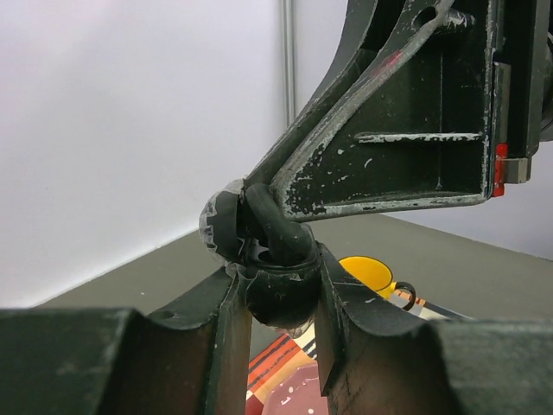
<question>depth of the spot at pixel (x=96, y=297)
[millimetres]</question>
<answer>It's 601 millimetres away.</answer>
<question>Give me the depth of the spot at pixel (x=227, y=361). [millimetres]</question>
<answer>The depth is 71 millimetres.</answer>
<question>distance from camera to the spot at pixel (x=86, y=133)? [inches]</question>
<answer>I'd estimate 24 inches.</answer>
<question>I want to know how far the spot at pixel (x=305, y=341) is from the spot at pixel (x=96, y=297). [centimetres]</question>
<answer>roughly 39 centimetres</answer>
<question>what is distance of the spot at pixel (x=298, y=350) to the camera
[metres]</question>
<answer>Approximately 0.47 metres.</answer>
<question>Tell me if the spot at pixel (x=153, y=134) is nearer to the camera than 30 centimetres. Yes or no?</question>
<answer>No.</answer>
